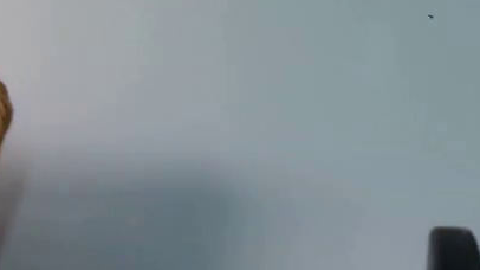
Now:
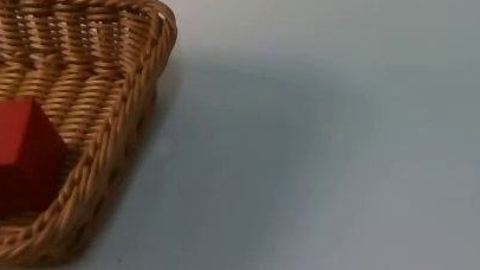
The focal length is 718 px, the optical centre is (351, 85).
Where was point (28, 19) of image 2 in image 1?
out of view
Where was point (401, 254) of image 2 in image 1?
out of view
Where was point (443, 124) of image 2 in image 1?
out of view
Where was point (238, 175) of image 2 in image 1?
out of view
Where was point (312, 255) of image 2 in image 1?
out of view
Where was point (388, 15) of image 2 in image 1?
[314, 172]
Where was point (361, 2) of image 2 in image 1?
[287, 156]
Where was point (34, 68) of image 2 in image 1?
out of view
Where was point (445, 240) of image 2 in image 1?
out of view
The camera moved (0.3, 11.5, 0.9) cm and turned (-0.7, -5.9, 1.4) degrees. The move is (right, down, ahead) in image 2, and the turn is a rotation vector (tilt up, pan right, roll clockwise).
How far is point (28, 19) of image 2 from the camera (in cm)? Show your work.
Same point in image 1: out of view, so can't triangulate
Depth by eye ≈ 50.7 cm
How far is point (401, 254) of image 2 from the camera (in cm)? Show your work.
Same point in image 1: out of view, so can't triangulate
Depth by eye ≈ 42.4 cm
